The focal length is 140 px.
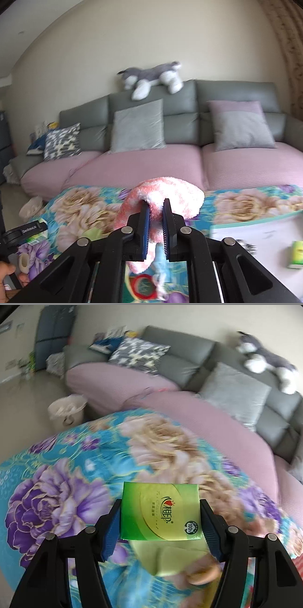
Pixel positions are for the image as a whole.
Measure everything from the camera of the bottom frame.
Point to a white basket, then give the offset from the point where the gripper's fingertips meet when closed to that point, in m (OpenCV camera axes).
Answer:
[67,410], offset (-0.522, -0.332, 0.612)

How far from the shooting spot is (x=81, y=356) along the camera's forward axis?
0.888 metres

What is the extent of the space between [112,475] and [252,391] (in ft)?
2.959

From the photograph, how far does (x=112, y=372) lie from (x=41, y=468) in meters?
0.793

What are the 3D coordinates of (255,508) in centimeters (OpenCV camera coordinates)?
(27.4, 13.3, 28.6)

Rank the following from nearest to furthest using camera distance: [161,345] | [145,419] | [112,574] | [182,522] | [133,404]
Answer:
[182,522] < [112,574] < [145,419] < [133,404] < [161,345]

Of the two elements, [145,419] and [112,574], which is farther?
[145,419]

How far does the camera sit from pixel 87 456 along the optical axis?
271mm

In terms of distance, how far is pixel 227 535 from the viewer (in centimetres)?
6.7

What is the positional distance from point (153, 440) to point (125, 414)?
5.28 inches

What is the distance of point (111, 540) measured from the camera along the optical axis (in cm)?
7.8

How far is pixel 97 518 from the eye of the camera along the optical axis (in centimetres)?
19.9

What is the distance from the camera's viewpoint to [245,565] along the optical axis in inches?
1.59

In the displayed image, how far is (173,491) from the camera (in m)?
0.107

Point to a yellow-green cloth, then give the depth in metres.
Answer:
[172, 559], 0.172 metres

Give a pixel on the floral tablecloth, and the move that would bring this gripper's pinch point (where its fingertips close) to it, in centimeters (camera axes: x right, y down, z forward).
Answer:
(56, 491), offset (-17.3, 1.4, 7.4)

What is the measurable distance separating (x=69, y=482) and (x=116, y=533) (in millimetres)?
181

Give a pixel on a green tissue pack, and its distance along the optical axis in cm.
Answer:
(161,510), 10.1 cm

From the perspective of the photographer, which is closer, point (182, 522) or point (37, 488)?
point (182, 522)

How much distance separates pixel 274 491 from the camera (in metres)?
0.390

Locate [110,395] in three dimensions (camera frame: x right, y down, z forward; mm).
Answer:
(-210, -312, 669)
